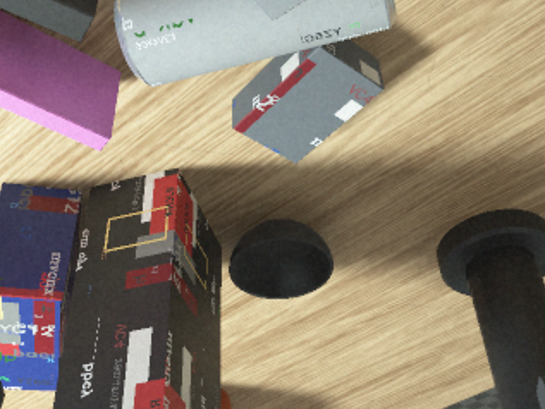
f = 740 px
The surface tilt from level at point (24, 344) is 0°.
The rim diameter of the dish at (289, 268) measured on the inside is 0.071 m.
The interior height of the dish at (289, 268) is 0.024 m.
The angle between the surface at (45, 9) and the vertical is 89°.
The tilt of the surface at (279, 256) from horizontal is 2°.
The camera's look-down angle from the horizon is 41°.
